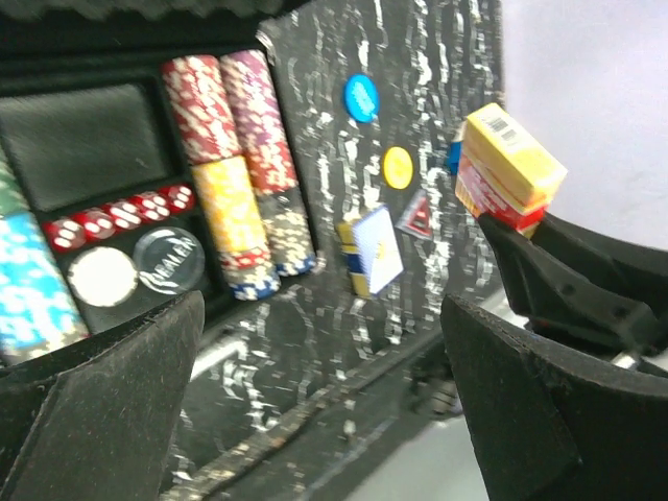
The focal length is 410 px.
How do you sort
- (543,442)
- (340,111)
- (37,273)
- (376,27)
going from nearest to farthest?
1. (543,442)
2. (37,273)
3. (340,111)
4. (376,27)

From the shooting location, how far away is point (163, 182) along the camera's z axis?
0.29 meters

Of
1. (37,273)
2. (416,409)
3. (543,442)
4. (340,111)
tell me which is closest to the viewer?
(543,442)

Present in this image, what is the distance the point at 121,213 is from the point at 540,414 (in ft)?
0.85

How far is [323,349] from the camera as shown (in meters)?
0.44

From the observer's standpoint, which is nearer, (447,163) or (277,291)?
(277,291)

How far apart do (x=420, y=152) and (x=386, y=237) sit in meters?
0.15

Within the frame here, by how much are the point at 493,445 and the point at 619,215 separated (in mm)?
734

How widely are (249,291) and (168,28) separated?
0.19 metres

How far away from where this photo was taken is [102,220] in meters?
0.26

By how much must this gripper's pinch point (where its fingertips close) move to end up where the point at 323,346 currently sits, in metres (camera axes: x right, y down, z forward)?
(-0.002, 0.082, 0.295)

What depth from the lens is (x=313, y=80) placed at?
0.41 metres

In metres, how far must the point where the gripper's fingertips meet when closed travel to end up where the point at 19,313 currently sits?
0.17

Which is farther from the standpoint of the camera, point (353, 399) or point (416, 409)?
point (416, 409)

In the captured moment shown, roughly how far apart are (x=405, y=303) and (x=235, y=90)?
1.171 feet

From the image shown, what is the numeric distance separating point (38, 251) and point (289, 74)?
265 millimetres

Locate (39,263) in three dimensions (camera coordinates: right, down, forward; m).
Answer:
(-0.156, 0.005, 0.219)

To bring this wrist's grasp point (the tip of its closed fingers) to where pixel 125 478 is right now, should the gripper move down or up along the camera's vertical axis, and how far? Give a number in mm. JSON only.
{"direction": "down", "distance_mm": 34}

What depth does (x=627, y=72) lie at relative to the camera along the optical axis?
0.62 metres

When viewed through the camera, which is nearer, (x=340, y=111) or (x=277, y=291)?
(x=277, y=291)

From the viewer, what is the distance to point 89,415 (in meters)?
0.08

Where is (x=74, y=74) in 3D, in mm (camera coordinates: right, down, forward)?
(-147, -105, 237)

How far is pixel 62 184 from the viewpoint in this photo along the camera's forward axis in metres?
0.25

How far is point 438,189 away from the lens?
58.8 cm

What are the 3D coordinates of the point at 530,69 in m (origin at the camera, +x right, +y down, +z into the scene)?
(0.355, -0.320, 0.702)

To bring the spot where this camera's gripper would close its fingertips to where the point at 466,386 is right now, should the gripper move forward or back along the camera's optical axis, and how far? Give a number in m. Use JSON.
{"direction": "back", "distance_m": 0.025}

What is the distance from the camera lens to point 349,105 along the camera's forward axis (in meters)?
0.44
